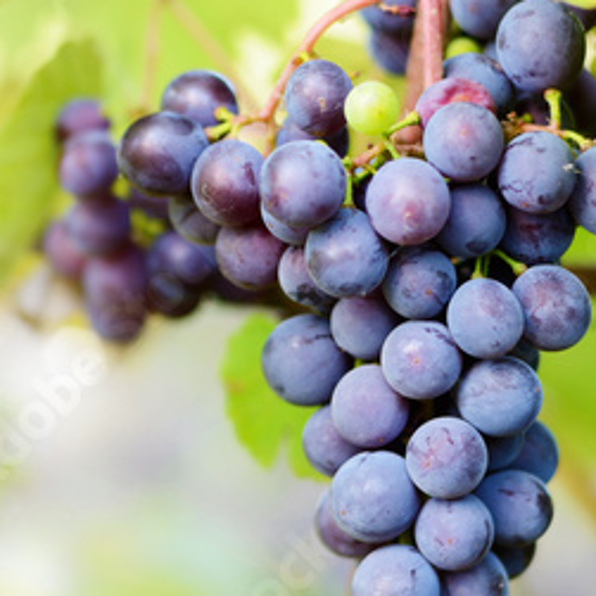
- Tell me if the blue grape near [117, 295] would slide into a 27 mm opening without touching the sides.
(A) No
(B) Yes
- B
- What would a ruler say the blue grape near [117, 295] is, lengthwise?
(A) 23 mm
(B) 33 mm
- A
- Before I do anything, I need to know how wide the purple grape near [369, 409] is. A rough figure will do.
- 15 mm.
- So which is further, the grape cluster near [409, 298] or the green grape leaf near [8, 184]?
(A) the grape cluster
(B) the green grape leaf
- B
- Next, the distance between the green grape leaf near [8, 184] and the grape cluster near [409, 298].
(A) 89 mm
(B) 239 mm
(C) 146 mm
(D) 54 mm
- C
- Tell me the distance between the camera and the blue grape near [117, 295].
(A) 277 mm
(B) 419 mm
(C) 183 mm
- B
